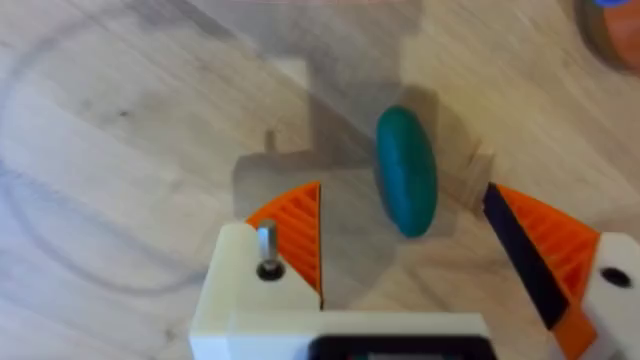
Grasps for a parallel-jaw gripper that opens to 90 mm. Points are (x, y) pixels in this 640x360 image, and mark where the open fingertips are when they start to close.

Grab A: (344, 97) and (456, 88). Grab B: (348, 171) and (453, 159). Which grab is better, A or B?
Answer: B

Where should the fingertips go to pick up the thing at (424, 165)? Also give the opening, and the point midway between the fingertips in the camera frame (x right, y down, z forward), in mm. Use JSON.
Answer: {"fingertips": [[363, 182], [442, 160]], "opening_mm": 57, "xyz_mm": [59, -8, 248]}

